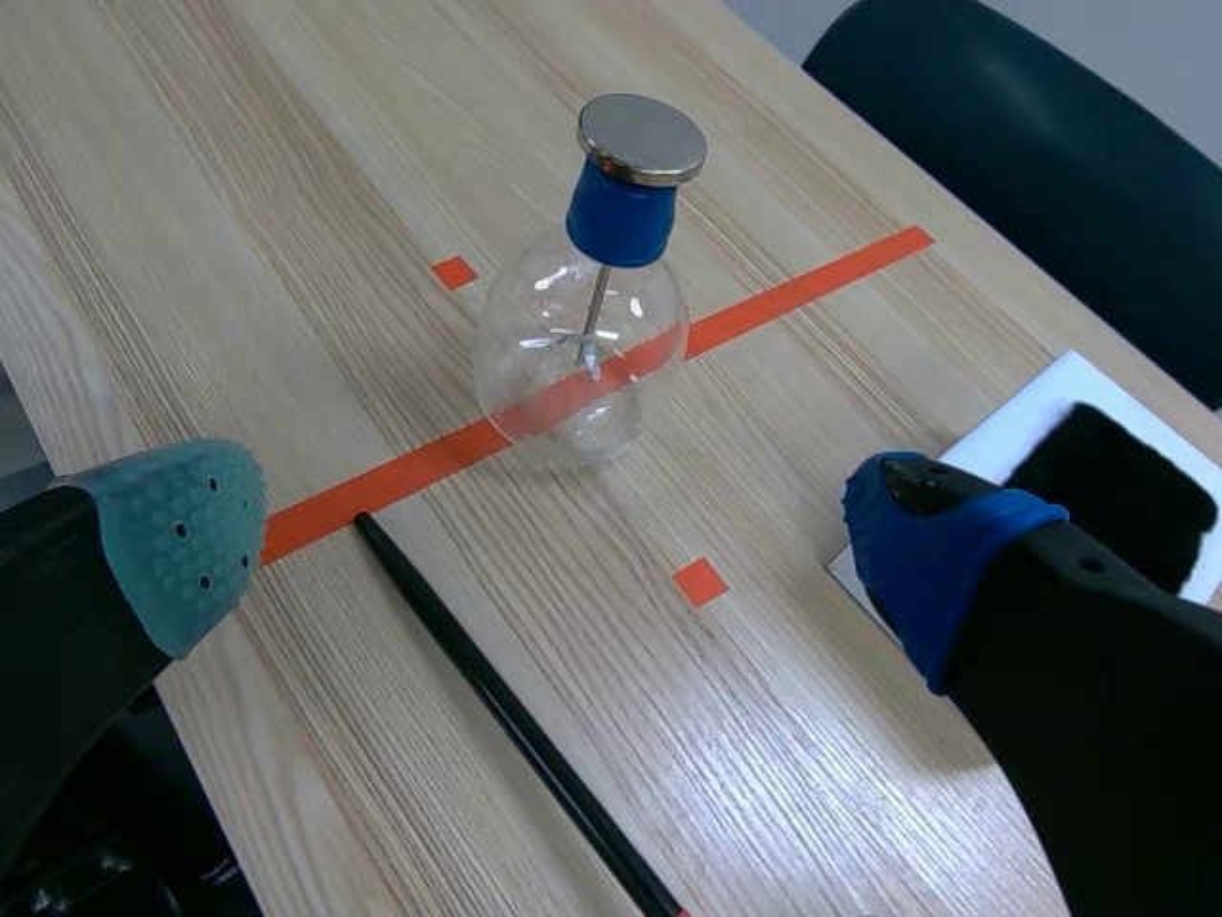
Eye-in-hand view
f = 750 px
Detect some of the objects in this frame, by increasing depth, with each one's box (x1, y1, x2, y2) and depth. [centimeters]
black stick: [353, 512, 687, 917]; 26.2 cm
clear glass flask: [474, 96, 706, 462]; 29.9 cm
white box: [829, 352, 1222, 619]; 32.4 cm
dark chair: [804, 0, 1222, 409]; 56.7 cm

